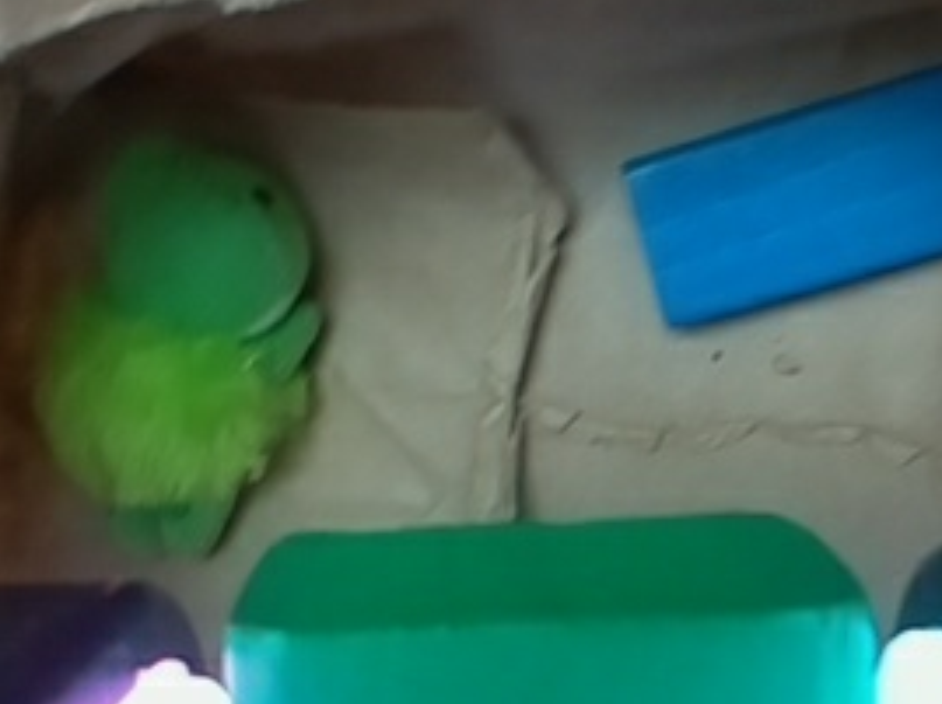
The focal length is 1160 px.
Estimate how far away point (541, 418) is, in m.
0.218
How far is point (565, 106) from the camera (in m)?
0.218
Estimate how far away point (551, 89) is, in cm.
21.8
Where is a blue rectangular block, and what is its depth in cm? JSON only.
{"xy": [828, 190], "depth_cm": 19.3}
